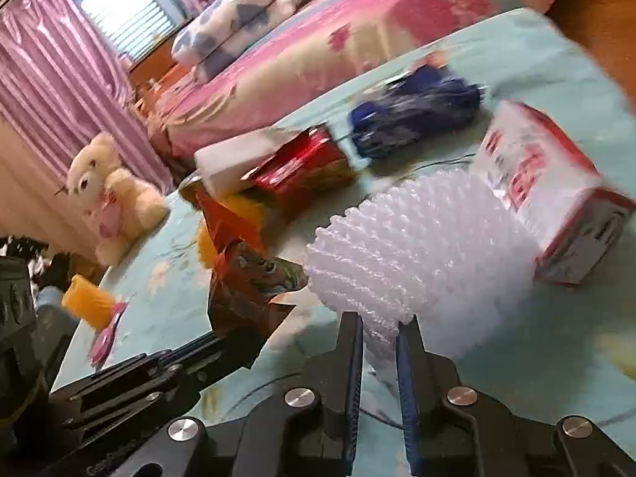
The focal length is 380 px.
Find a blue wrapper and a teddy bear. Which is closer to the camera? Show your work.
Blue wrapper: at (410, 111), depth ≈ 24.0 cm
Teddy bear: at (114, 196), depth ≈ 49.7 cm
Comparison: 24.0 < 49.7
Closer to the camera: blue wrapper
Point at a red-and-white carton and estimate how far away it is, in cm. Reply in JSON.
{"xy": [551, 196], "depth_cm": 11.7}
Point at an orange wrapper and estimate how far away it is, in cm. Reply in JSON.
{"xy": [242, 289], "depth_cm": 15.9}
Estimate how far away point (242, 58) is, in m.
1.324
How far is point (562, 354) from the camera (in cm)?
12.0
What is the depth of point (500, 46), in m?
0.294
